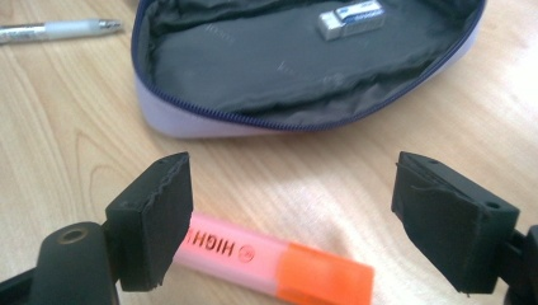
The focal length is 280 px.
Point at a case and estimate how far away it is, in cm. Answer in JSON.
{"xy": [298, 70], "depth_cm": 17.9}
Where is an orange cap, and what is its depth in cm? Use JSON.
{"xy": [325, 275], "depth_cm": 11.8}
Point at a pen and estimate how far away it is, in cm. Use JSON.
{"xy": [57, 31], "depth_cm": 20.2}
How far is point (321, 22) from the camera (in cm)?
19.2
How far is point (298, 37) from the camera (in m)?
0.195
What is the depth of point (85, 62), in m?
0.197
